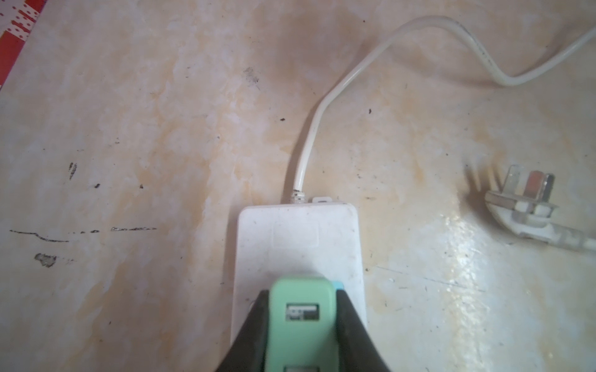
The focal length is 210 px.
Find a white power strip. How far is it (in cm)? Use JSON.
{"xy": [295, 239], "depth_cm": 12.6}
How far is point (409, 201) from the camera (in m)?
0.156
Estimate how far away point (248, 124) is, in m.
0.190
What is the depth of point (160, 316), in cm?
15.6
